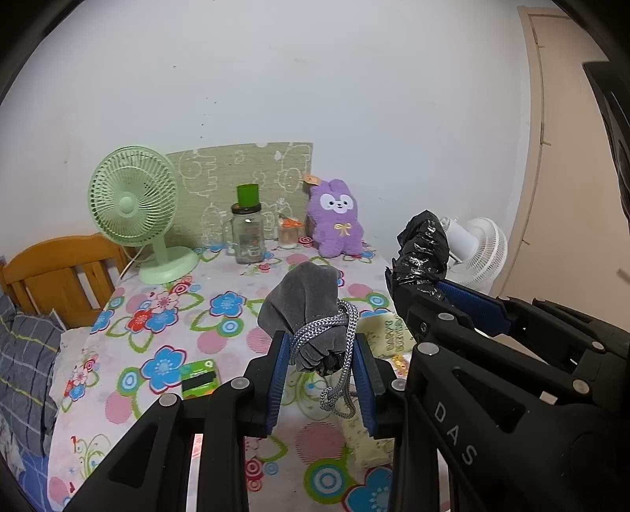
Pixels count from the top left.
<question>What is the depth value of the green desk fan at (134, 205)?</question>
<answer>I'd say 34.7cm.</answer>
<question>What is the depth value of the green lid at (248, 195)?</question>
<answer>I'd say 50.3cm.</answer>
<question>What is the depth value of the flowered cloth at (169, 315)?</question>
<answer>I'd say 40.2cm.</answer>
